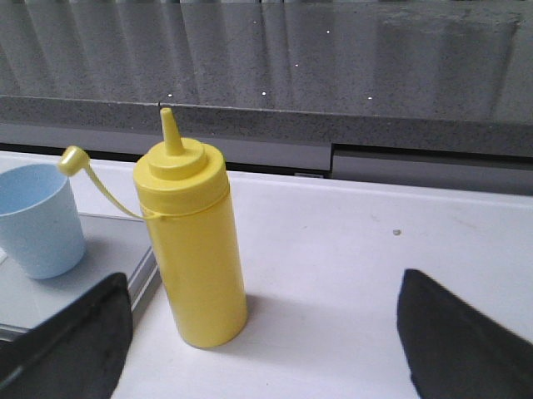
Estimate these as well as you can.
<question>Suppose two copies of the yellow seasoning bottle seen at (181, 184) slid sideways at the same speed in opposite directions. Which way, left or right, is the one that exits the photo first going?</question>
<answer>Left</answer>
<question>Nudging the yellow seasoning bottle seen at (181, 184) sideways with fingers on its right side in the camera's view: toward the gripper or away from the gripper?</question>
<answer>Away from the gripper</answer>
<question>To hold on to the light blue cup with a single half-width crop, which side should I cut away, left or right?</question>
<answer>Right</answer>
